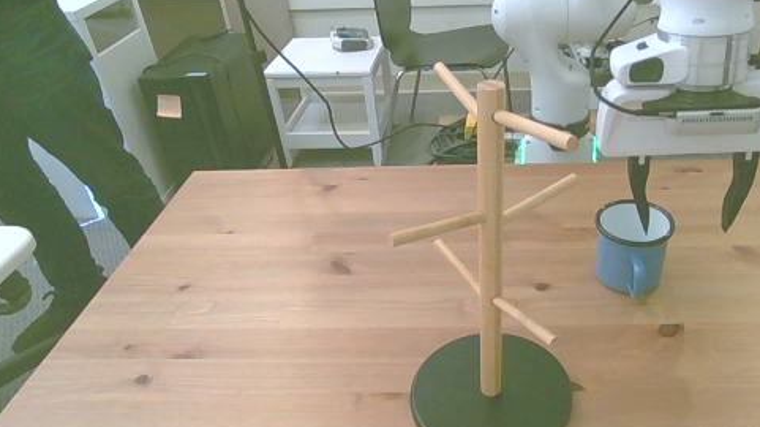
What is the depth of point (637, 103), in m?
0.615
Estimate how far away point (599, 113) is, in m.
0.626
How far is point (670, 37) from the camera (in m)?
0.572
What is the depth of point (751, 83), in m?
0.594
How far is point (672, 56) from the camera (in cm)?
57.0
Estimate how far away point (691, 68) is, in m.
0.569
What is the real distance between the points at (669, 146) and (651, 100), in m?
0.054
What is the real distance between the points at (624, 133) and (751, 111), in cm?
12.2
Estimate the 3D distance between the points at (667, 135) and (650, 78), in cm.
7.0
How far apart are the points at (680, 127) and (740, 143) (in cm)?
6.3
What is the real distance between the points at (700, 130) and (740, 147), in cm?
4.6
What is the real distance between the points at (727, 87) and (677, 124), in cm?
5.7
